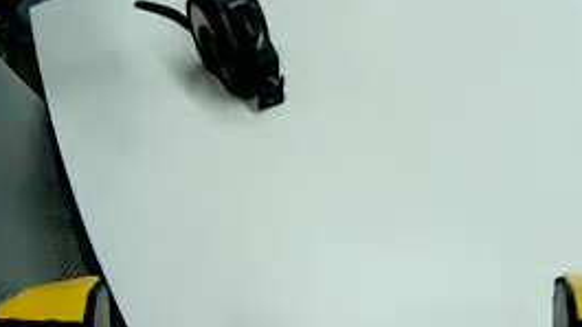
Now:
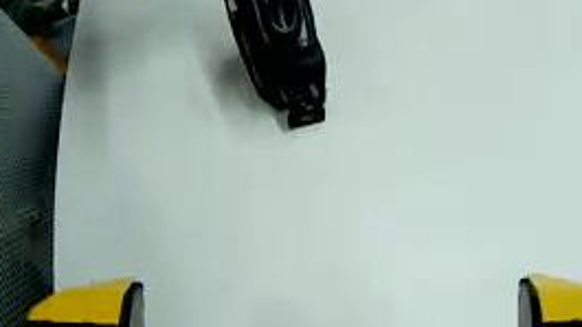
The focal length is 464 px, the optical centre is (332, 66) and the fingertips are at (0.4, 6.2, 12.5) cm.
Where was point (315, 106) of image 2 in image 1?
[277, 91]
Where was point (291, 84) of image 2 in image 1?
[255, 77]
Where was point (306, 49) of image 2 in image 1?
[262, 49]
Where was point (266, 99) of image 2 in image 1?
[235, 93]
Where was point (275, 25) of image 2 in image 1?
[243, 32]
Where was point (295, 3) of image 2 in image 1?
[255, 14]
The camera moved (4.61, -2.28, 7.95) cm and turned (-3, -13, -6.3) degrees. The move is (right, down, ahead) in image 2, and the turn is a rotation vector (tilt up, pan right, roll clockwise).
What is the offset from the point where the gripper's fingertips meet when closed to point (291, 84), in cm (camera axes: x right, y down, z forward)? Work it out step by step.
In image 1: (255, 77)
Lens distortion: small
Corrected for the turn = (255, 77) rotated by (3, 13, 6.3) degrees = (361, 50)
Disparity in x = 361 − 291 = 70 px
Pixels from centre = 361 − 332 = 29 px
Depth = (focal length × move right − pixels from centre × move ahead) / disparity = (464 × 4.61 − 29 × 7.95) / 70 = (2139.04 − 230.55) / 70 = 1908.49 / 70 = 27.3 cm
Right of the camera = (x − centre x) × depth / focal length = (291 − 332) × 27.3 / 464 = -2.4 cm
Down from the camera = (y − centre y) × depth / focal length = (84 − 66) × 27.3 / 464 = 1.1 cm
Offset = (right, down, depth) − fingertips = (-2.4, 1.1, 27.3) − (0.4, 6.2, 12.5) = (-2.8, -5.1, 14.8) cm
Between the fingers? no
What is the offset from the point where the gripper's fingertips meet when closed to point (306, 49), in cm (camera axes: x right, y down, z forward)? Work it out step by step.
In image 1: (262, 49)
Lens distortion: small
Corrected for the turn = (262, 49) rotated by (3, 13, 6.3) degrees = (371, 23)
Disparity in x = 371 − 306 = 65 px
Pixels from centre = 371 − 332 = 39 px
Depth = (focal length × move right − pixels from centre × move ahead) / disparity = (464 × 4.61 − 39 × 7.95) / 65 = (2139.04 − 310.05) / 65 = 1828.99 / 65 = 28.1 cm
Right of the camera = (x − centre x) × depth / focal length = (306 − 332) × 28.1 / 464 = -1.6 cm
Down from the camera = (y − centre y) × depth / focal length = (49 − 66) × 28.1 / 464 = -1.0 cm
Offset = (right, down, depth) − fingertips = (-1.6, -1.0, 28.1) − (0.4, 6.2, 12.5) = (-2.0, -7.2, 15.6) cm
Between the fingers? no
